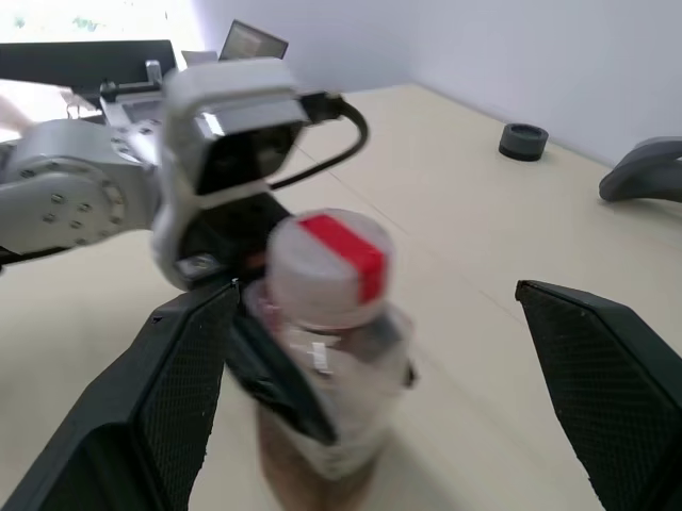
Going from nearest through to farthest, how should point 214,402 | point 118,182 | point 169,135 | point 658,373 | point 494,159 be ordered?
point 658,373 < point 214,402 < point 169,135 < point 118,182 < point 494,159

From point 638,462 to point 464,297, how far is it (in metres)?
0.315

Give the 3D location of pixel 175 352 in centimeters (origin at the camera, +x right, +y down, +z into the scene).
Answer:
(-2.6, 1.6, 6.7)

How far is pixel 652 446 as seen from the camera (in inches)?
2.38

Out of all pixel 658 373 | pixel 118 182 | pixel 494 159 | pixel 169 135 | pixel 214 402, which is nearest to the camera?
pixel 658 373

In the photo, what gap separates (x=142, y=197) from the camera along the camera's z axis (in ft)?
0.737

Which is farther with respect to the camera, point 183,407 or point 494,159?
point 494,159

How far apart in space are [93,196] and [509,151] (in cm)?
56.3

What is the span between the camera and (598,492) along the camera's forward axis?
7.3 centimetres

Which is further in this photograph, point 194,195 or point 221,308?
point 194,195

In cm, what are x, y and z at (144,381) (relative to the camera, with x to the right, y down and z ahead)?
(-2.8, 1.8, 6.1)

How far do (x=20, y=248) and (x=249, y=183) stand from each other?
0.436 ft

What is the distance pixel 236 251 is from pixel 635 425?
146mm

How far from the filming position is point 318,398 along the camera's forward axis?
12.9cm

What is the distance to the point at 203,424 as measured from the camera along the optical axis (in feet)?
0.256

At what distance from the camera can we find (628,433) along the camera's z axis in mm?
65

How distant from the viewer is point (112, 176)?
210mm

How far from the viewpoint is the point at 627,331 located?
0.231 ft

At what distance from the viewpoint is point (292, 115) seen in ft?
0.479

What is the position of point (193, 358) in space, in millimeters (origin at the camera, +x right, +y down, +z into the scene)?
(-25, 18, 74)

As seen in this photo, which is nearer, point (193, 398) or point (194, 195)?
point (193, 398)

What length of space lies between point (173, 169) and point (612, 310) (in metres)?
0.144
